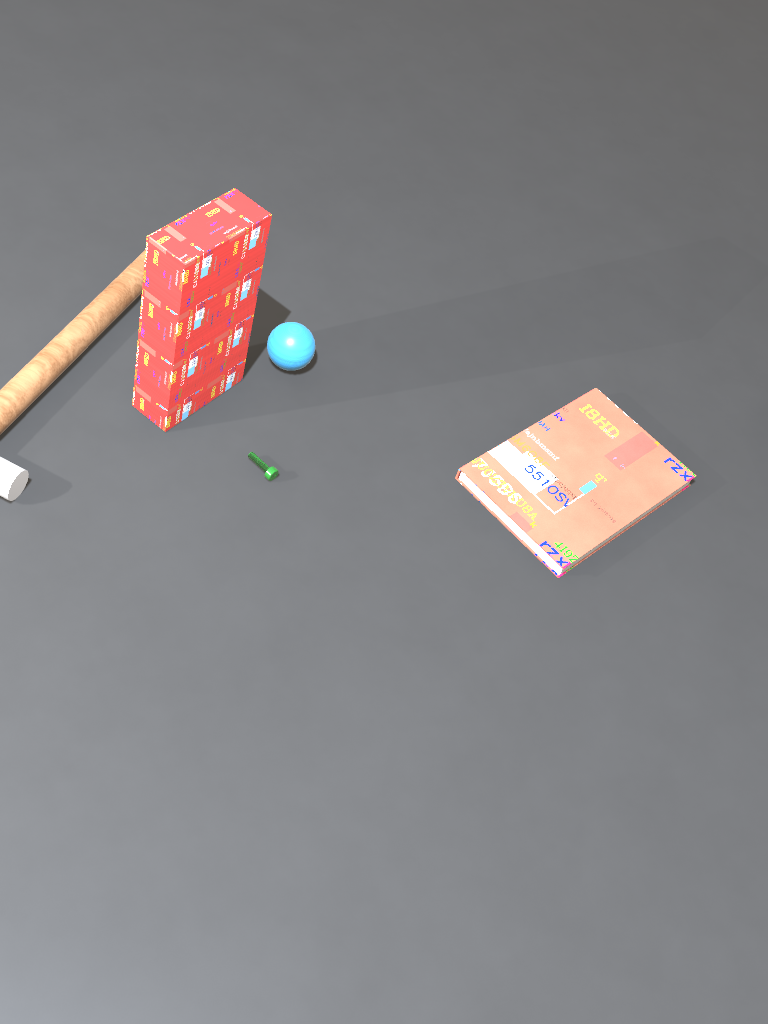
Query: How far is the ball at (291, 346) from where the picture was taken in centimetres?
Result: roughly 110cm
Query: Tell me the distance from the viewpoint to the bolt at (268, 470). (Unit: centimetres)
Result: roughly 104cm
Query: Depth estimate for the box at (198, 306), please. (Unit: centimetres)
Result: roughly 97cm
